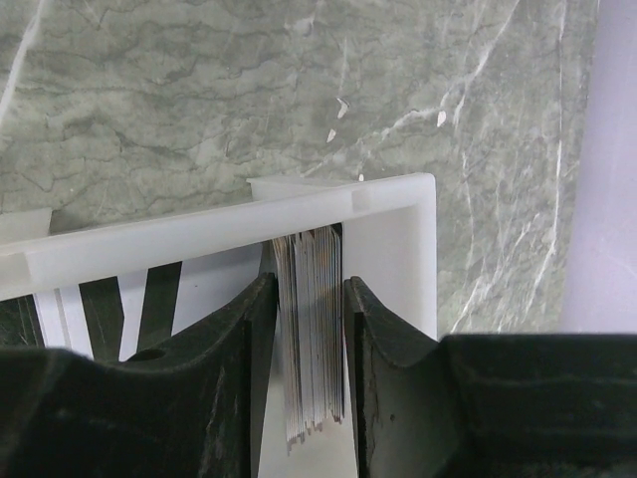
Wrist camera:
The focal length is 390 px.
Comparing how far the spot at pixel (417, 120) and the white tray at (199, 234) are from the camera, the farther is the spot at pixel (417, 120).
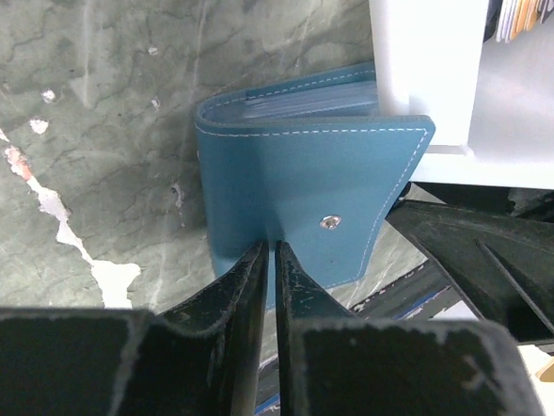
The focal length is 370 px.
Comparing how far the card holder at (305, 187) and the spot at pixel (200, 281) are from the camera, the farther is the spot at pixel (200, 281).
